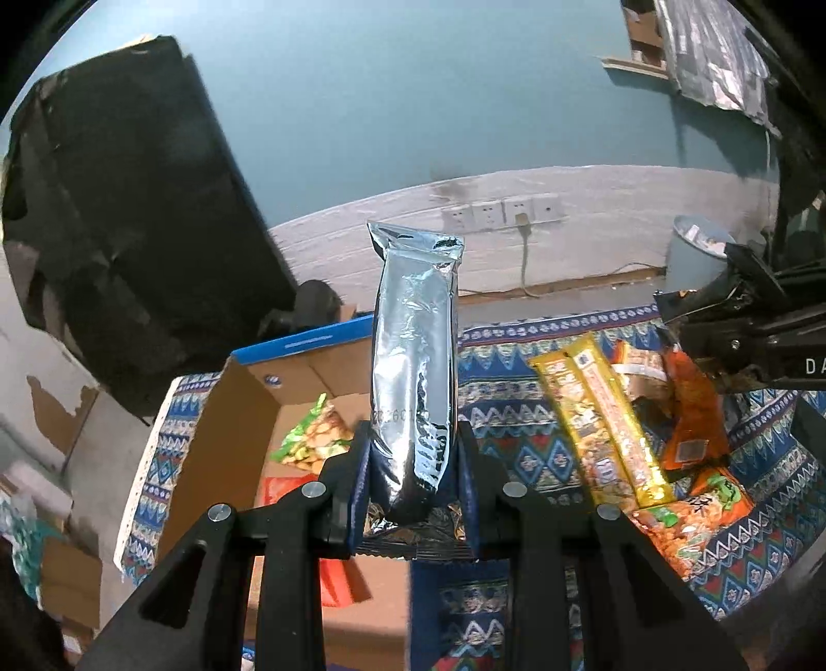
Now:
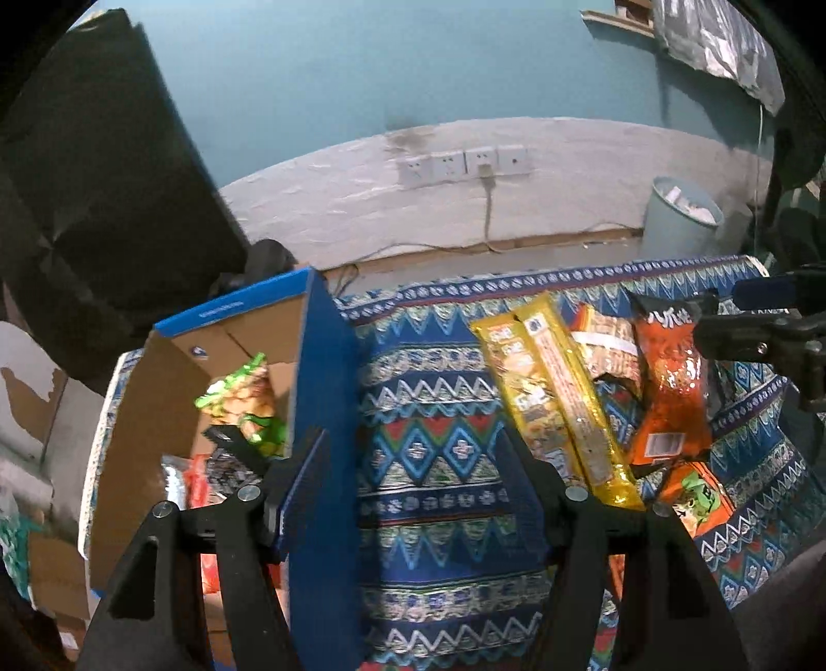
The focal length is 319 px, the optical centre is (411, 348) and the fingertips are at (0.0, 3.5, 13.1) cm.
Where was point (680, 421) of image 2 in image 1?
[702, 431]
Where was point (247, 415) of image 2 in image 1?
[335, 442]
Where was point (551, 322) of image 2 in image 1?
[596, 357]
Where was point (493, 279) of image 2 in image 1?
[545, 322]
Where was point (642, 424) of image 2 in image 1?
[672, 436]
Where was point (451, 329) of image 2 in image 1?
[512, 365]
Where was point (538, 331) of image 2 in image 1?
[586, 364]
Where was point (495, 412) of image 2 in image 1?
[553, 433]
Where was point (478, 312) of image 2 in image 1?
[534, 350]
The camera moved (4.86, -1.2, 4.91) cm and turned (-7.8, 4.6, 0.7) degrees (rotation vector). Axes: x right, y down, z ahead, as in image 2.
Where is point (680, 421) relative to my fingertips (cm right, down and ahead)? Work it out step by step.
In image 1: (702, 431)
Lens distortion: too large to triangulate
Depth ≈ 17.1 cm
Right of the camera ≈ 20.3 cm
Down from the camera ≈ 5.6 cm
From the fingertips = (right, down, depth) - fingertips = (20.3, 5.6, 17.1) - (0.0, 3.5, 13.1) = (20.3, 2.1, 4.0) cm
Between the fingers? no
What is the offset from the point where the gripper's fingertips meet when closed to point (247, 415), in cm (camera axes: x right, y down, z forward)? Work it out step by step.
In image 1: (335, 442)
Lens distortion: too large to triangulate
Depth ≈ 23.2 cm
Right of the camera ≈ -13.4 cm
Down from the camera ≈ 5.5 cm
From the fingertips = (right, down, depth) - fingertips = (-13.4, 5.5, 23.2) - (0.0, 3.5, 13.1) = (-13.4, 2.0, 10.1) cm
Between the fingers? no
